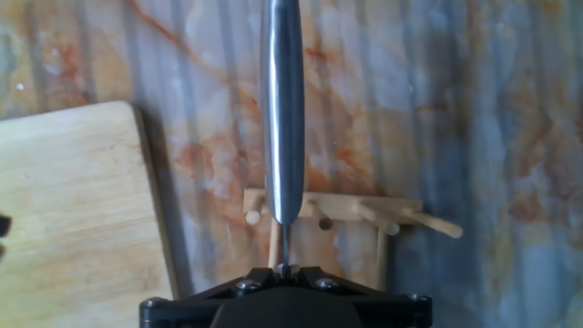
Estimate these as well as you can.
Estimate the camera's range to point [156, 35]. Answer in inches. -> 13.9in
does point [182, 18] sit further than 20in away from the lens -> No
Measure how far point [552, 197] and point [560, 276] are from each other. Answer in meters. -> 0.075m
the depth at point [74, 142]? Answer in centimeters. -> 33.2cm
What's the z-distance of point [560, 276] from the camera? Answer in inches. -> 15.2in
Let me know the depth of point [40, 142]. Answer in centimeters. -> 33.0cm
